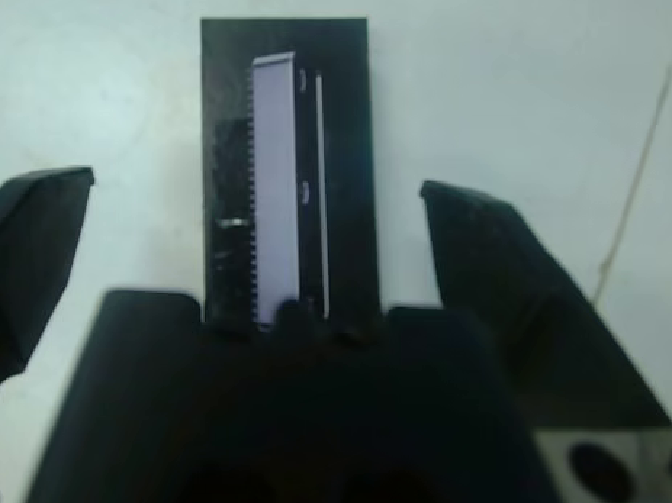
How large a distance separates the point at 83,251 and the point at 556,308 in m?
0.14

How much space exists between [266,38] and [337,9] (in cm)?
4.8

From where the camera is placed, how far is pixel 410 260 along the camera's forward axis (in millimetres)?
167

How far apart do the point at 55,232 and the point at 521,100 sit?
168mm

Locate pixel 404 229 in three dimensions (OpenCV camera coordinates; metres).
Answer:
(0.025, -0.008, 0.166)

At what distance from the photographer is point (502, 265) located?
0.09 metres

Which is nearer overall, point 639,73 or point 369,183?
point 369,183

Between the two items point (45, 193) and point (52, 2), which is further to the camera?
point (52, 2)

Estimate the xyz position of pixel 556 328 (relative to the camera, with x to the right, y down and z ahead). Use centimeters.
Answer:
(3.6, 1.2, 7.9)

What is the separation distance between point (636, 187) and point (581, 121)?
1.29 inches

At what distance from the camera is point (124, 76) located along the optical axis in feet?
0.48

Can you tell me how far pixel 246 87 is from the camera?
0.13 m

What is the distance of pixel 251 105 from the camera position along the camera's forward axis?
127 millimetres

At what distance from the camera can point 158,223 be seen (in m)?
0.15

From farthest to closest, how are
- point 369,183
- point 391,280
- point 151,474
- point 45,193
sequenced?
1. point 391,280
2. point 369,183
3. point 45,193
4. point 151,474

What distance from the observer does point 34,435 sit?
0.14 m

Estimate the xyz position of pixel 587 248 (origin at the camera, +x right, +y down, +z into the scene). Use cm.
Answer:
(9.2, -0.2, 17.9)

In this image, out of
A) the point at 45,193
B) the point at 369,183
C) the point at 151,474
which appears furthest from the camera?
the point at 369,183

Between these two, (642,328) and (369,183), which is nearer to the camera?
(369,183)

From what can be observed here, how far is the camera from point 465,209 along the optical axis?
99 millimetres

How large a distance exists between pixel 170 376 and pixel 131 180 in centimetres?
12.1

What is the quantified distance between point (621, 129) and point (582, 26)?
0.141ft

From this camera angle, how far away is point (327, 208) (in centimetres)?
13.1
